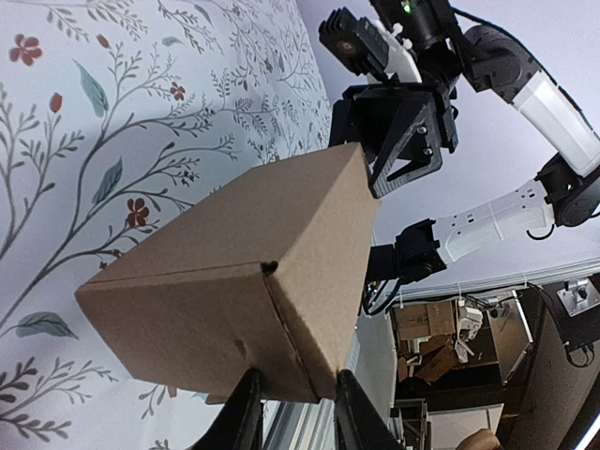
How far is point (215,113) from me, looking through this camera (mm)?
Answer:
Approximately 223 mm.
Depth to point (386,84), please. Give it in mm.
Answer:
Approximately 248 mm.
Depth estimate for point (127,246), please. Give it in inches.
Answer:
Approximately 5.4 in.
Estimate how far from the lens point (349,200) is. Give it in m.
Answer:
Approximately 0.151 m.
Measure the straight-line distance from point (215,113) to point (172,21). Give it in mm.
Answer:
Approximately 78 mm.
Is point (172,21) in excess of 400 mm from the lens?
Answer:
Nope.
